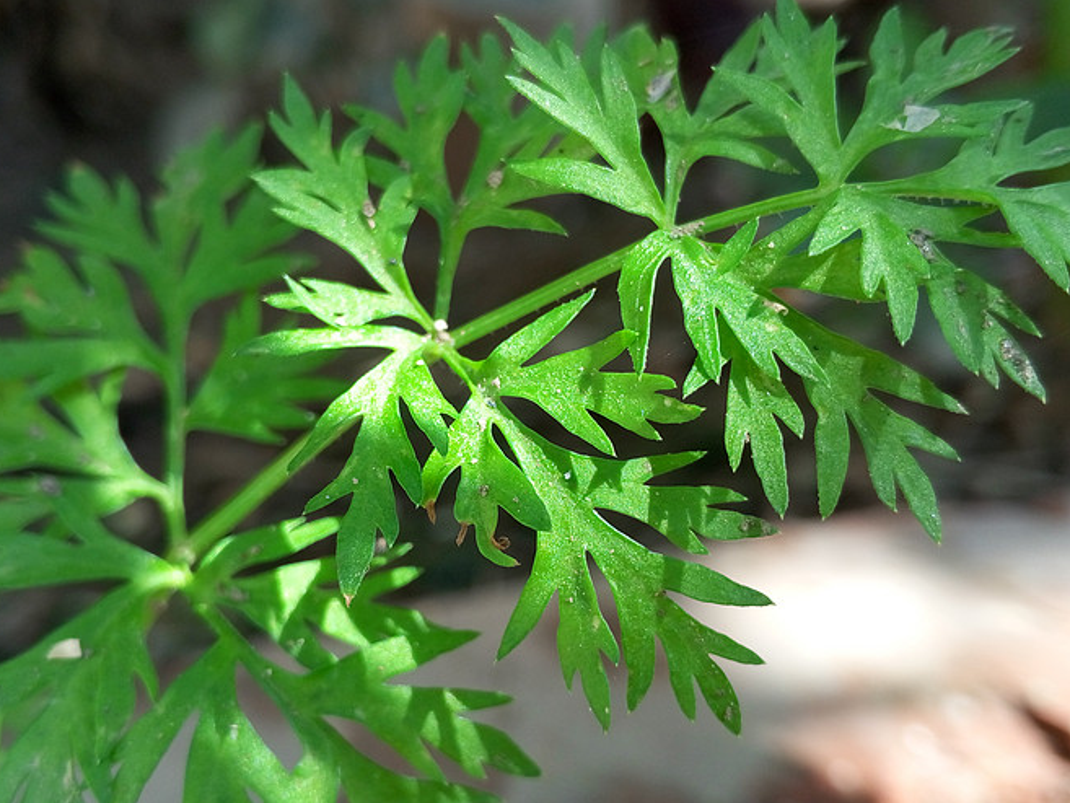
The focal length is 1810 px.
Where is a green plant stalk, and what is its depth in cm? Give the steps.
Position in the image: (464, 334)
Edges: (179, 546), (824, 188)
Span in the image = sqrt((824 - 179)**2 + (546 - 188)**2) = 738 px
True span ~ 6.1 cm
Depth = focal length * true span / span in the image = 1810 * 6.1 / 738 = 15.0 cm
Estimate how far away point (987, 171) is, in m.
0.142
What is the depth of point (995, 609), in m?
0.314
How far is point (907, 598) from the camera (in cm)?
31.6
